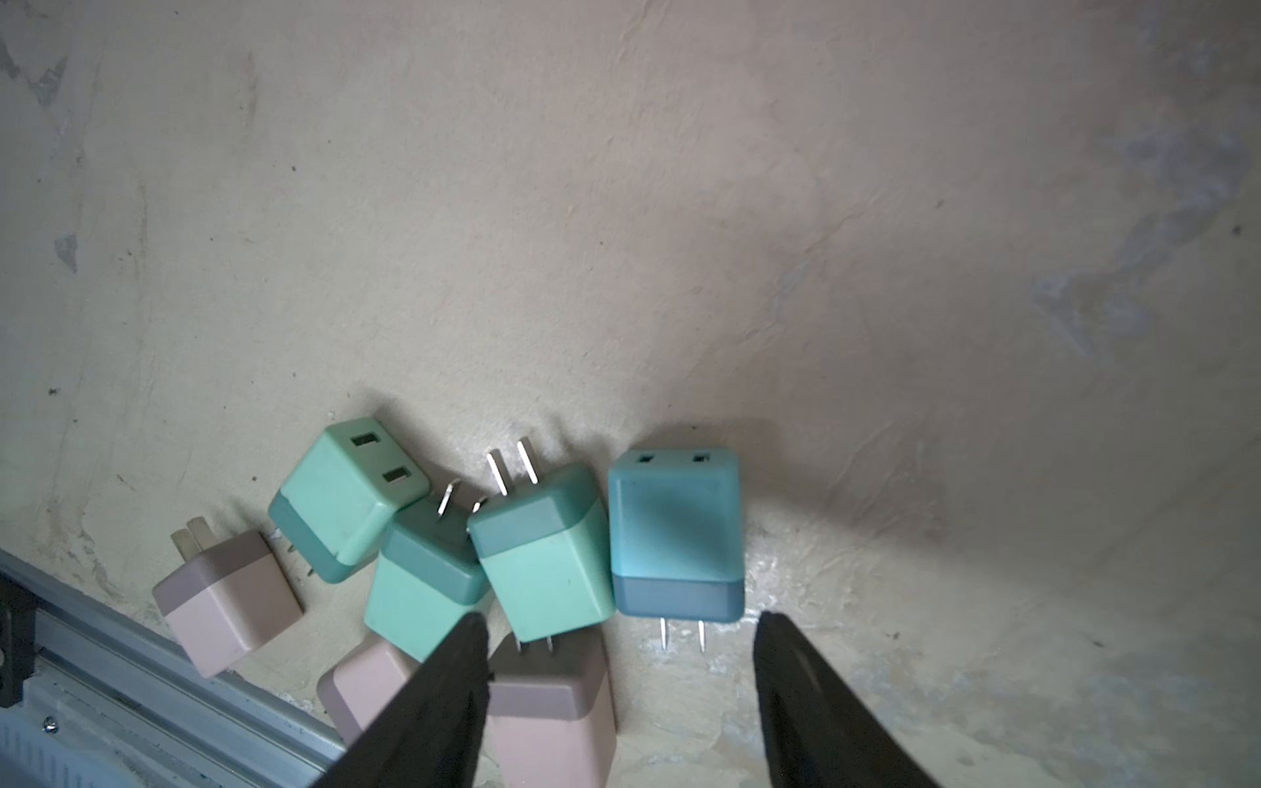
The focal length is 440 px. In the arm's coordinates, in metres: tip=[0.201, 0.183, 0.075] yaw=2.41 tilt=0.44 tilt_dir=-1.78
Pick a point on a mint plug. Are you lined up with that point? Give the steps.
Mint plug: at (546, 553)
Going straight down, the gripper lands at: (655, 562)
Gap right in the picture ≈ -0.037 m
Gap up in the picture ≈ -0.004 m
Picture right, in the arm's axes = (cos(yaw), sin(yaw)) = (cos(2.41), sin(2.41)) = (-0.744, 0.668)
Picture up, in the arm's axes = (-sin(yaw), cos(yaw)) = (-0.668, -0.744)
Move = gap right * picture right + gap up * picture up = -0.037 * (-0.744, 0.668) + (-0.004) * (-0.668, -0.744) = (0.030, -0.022) m
New position = tip + move = (0.201, 0.183) + (0.030, -0.022) = (0.231, 0.161) m
Distance to move = sqrt(0.030^2 + (-0.022)^2) = 0.037 m
Lined up (within 0.02 m)? 0.037 >= 0.02, so no
